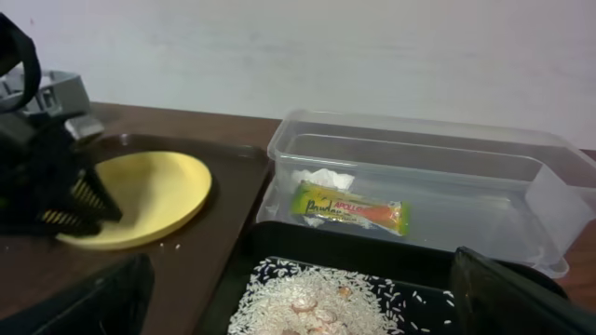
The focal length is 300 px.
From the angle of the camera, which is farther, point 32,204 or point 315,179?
point 315,179

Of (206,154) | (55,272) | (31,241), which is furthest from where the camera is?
(206,154)

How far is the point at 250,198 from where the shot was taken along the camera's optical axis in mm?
390

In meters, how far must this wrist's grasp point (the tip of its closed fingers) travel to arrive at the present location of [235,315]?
0.18

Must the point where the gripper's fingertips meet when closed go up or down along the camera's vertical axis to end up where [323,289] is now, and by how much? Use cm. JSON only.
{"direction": "down", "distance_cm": 7.8}

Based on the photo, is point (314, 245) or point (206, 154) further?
point (206, 154)

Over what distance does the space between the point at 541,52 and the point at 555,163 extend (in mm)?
244

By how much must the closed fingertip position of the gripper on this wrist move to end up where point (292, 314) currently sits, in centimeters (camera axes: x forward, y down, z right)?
(15.4, 8.7, -0.2)

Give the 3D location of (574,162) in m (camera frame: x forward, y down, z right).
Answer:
(0.327, -0.004, 0.304)

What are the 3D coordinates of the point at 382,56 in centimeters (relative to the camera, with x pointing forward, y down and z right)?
(52.9, -19.3, 15.3)

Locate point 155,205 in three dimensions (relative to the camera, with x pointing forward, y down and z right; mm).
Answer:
(371, 48, -173)

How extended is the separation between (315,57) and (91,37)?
0.47 metres

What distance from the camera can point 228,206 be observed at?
0.38 metres

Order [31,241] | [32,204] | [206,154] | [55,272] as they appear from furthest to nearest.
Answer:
1. [206,154]
2. [31,241]
3. [55,272]
4. [32,204]

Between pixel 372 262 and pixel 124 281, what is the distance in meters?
0.24

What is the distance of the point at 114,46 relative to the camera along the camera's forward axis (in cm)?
61.8

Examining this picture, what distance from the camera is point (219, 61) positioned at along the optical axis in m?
0.59

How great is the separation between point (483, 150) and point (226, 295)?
0.35 metres

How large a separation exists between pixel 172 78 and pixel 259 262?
48.2 centimetres

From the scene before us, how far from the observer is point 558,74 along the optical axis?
491mm

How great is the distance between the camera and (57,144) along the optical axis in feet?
0.87

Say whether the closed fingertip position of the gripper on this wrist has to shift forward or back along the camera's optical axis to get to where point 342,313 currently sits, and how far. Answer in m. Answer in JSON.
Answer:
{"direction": "forward", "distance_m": 0.159}

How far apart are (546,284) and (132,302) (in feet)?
0.97

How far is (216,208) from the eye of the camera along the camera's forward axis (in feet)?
1.22

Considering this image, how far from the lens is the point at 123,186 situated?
40.4 centimetres

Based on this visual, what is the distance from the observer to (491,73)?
509 millimetres

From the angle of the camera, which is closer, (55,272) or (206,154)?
(55,272)
